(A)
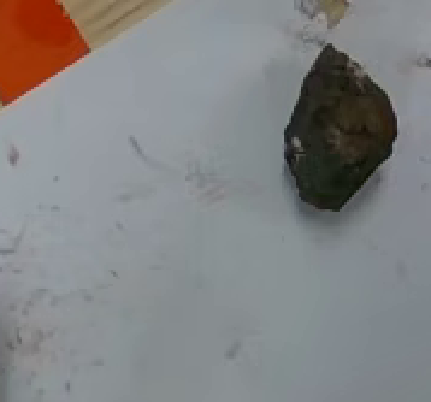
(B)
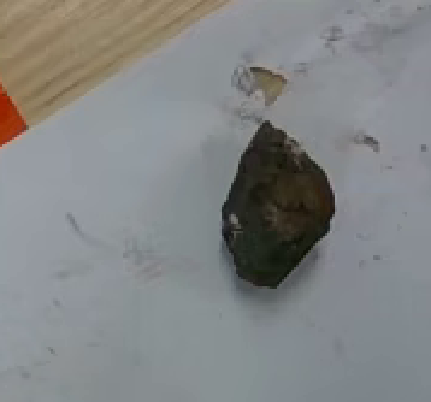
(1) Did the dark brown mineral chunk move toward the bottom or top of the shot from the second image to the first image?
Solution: top
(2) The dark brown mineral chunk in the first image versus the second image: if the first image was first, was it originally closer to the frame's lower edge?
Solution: no
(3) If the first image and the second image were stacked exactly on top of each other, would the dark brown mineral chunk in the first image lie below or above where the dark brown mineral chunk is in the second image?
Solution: above
